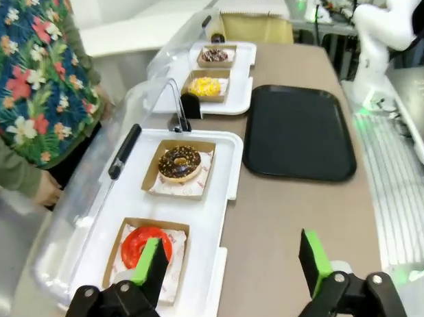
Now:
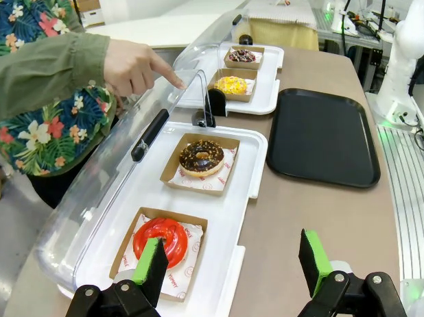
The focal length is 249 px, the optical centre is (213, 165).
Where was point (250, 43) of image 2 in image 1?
[223, 41]
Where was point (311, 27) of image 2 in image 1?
[284, 18]
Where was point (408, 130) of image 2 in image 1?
[386, 116]
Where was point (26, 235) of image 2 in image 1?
[19, 248]
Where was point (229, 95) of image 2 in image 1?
[203, 97]
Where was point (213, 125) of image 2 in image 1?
[189, 130]
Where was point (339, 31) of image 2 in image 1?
[313, 20]
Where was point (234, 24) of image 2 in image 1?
[203, 26]
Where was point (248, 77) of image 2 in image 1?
[221, 77]
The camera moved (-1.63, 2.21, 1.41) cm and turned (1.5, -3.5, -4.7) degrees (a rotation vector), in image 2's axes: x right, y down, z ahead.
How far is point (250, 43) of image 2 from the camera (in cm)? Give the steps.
In image 1: (223, 41)
Lens distortion: too large to triangulate
Depth by eye ~ 90.3 cm
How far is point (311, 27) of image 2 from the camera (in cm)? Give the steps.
In image 1: (284, 18)
Lens distortion: too large to triangulate
Depth by eye ~ 134.3 cm
